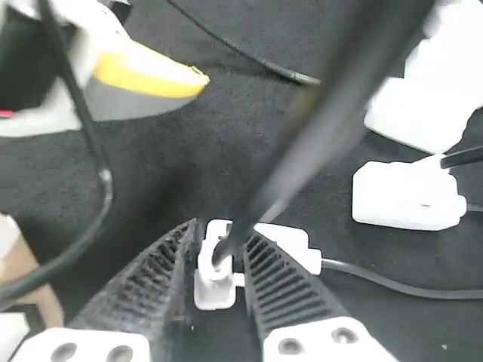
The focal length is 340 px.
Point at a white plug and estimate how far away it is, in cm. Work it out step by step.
Location: (413, 196)
Opposite edges: (409, 163), (409, 228)
Apparent span = 228 - 163 = 65 px
Actual span ≈ 3.4 cm
Distance from the camera = focal length * actual span / apparent span = 340 * 3.4 / 65 = 17.8 cm
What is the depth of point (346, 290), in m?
0.175
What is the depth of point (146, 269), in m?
0.098
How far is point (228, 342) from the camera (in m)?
0.166
